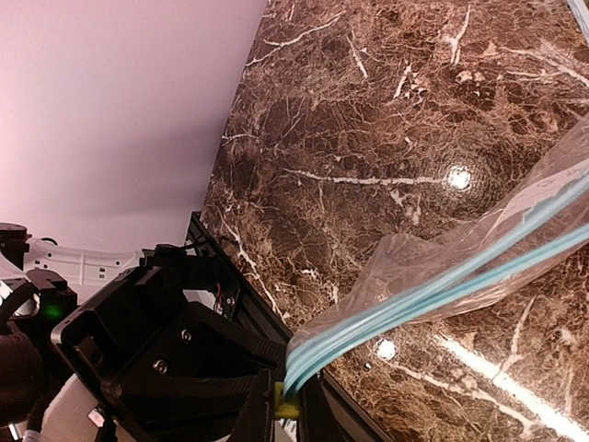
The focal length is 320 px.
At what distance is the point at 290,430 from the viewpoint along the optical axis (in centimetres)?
35.2

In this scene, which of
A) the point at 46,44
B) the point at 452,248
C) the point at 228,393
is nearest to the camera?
the point at 228,393

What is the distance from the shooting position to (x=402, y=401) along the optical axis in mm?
242

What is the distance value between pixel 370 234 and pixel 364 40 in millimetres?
233

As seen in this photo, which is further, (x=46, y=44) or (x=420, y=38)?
(x=46, y=44)

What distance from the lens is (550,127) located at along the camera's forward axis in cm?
16.7

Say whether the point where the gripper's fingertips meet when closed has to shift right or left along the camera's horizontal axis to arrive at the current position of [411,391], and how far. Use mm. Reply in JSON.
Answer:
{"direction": "right", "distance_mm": 111}

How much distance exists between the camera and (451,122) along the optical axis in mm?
240

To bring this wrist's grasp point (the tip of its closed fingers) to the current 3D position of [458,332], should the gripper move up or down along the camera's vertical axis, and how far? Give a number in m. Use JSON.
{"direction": "down", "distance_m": 0.036}

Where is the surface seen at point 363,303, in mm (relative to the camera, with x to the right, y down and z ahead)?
(76, 81, 298)

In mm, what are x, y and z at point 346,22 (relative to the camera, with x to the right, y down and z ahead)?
(82, -267, 361)

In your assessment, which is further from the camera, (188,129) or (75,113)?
(188,129)

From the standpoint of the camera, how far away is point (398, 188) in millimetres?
282

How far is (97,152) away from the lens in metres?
0.559

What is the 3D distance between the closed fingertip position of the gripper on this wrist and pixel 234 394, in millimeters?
24

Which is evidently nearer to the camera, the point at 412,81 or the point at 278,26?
the point at 412,81

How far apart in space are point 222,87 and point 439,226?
56.2 centimetres

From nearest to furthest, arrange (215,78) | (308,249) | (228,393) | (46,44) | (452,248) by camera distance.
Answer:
1. (228,393)
2. (452,248)
3. (308,249)
4. (46,44)
5. (215,78)

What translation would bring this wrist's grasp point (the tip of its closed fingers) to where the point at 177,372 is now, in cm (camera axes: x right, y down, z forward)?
(-4.8, 1.4, 2.8)

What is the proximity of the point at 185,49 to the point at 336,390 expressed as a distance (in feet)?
2.162

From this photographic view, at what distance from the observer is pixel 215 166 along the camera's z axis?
646 mm

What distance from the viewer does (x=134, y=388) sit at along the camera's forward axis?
0.100m

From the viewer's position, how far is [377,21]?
316 mm

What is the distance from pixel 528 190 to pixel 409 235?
0.370 ft

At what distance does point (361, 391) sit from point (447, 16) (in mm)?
388

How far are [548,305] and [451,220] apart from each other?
0.105m

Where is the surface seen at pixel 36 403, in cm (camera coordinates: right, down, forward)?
(-14.1, 10.3, 11.8)
